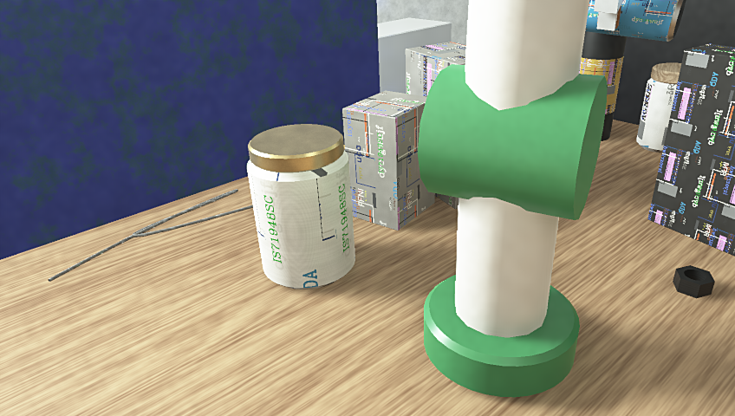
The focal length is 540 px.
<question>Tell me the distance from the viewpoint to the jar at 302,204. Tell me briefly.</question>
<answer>Maybe 438 mm.</answer>
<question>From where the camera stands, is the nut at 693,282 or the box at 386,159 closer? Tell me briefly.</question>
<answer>The nut is nearer.</answer>
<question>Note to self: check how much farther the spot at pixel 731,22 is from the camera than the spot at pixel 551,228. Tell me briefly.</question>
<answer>By about 505 mm.</answer>
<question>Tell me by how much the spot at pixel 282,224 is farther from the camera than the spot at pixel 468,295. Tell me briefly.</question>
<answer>The spot at pixel 282,224 sits 83 mm further back.</answer>
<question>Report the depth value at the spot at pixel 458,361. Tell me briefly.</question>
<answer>Roughly 361 mm from the viewpoint.</answer>
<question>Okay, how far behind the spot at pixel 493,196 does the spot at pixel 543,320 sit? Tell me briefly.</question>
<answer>Estimated 59 mm.</answer>
